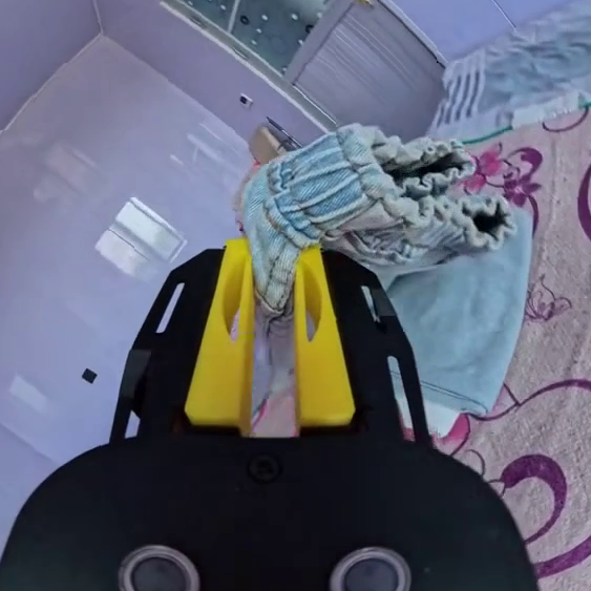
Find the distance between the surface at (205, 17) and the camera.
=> Approximately 1.160 metres.
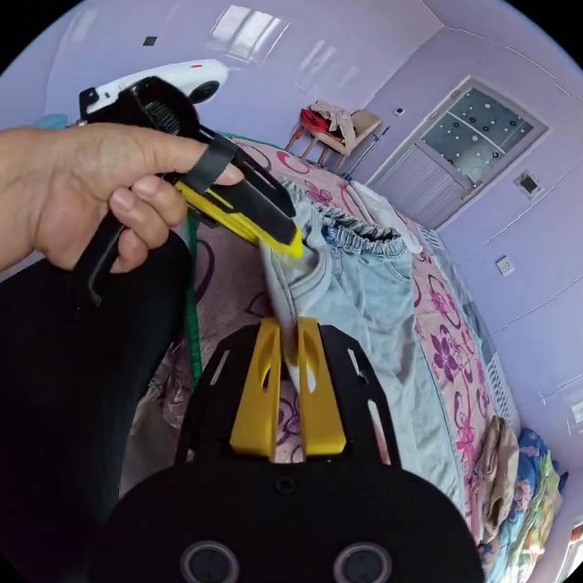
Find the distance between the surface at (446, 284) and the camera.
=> Approximately 0.962 metres.
